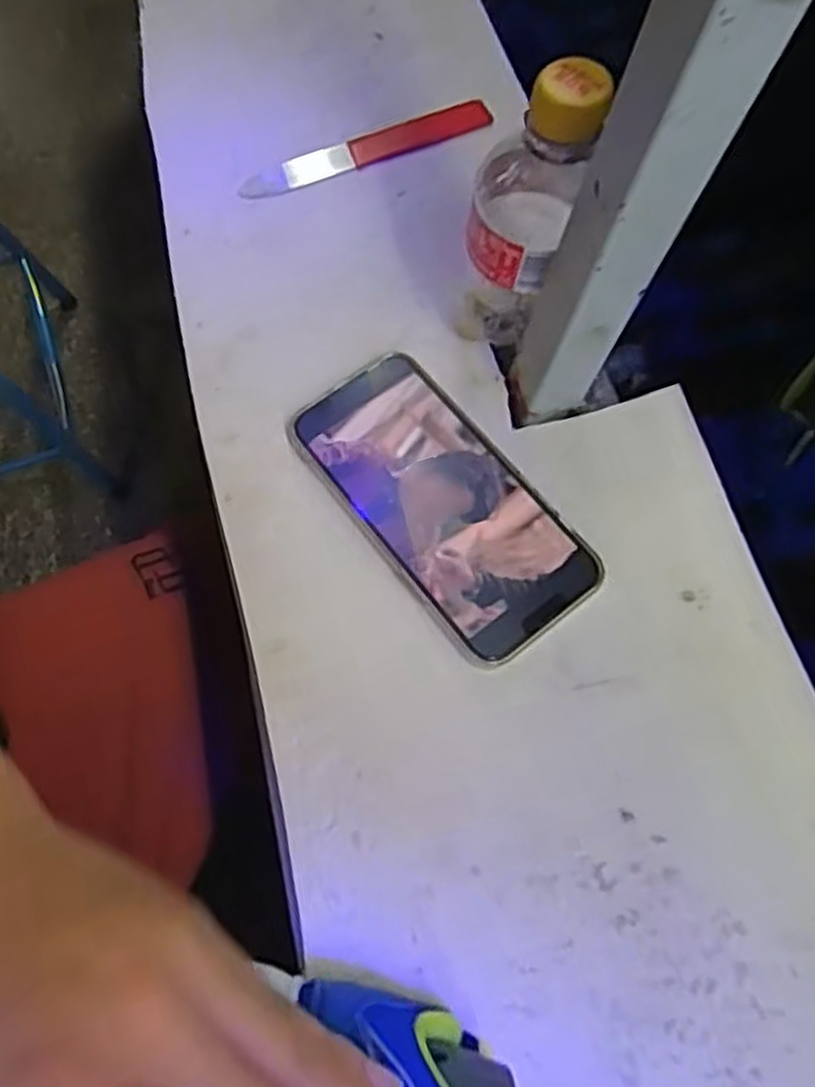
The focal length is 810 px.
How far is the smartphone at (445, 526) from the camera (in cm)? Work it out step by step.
Edge pixels: (341, 383), (550, 624)
Actual size across the line of sight ≈ 16.3 cm
Size in the image = √((550 − 341)² + (624 − 383)²) = 319 px
Distance = focal length × actual size / size in the image = 810 × 16.3 / 319 = 41.4 cm
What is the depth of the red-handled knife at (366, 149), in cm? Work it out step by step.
Edge pixels: (239, 193), (488, 109)
Actual size across the line of sight ≈ 16.7 cm
Size in the image = √((488 − 239)² + (193 − 109)²) = 263 px
Distance = focal length × actual size / size in the image = 810 × 16.7 / 263 = 51.4 cm
